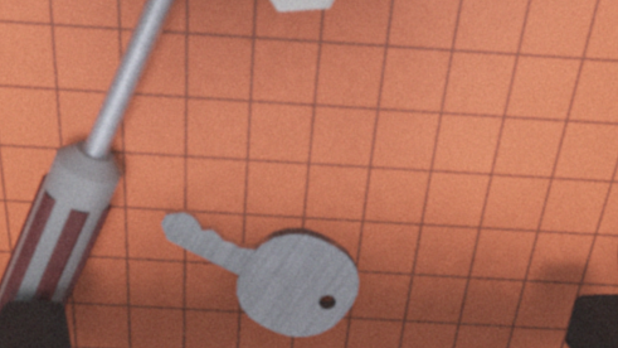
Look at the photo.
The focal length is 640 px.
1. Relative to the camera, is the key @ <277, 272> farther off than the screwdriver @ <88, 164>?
yes
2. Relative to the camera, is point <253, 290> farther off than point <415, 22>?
yes
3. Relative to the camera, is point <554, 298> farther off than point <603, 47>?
yes
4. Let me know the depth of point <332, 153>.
The depth is 13.5 cm.
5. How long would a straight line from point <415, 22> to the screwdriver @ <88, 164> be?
Just about 6.9 cm.
